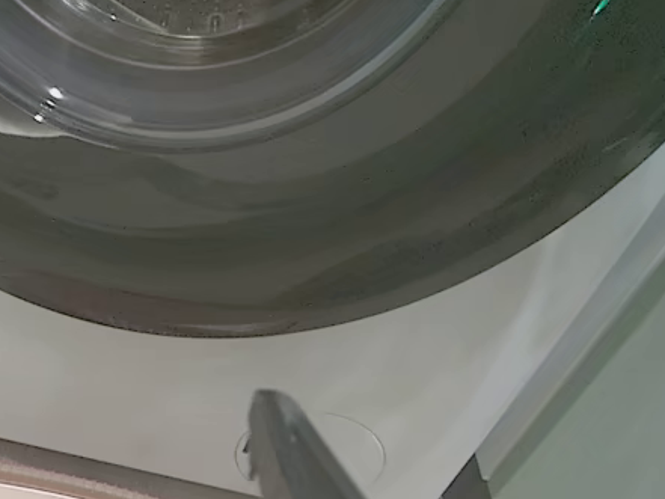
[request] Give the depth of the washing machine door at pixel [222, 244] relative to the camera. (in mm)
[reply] 414
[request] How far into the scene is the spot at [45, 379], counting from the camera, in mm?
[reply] 525
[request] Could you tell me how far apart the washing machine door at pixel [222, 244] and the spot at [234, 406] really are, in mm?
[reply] 180
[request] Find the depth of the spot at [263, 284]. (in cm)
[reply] 42.3
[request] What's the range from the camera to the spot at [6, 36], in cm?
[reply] 39.7
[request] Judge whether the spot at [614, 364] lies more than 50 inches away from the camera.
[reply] no
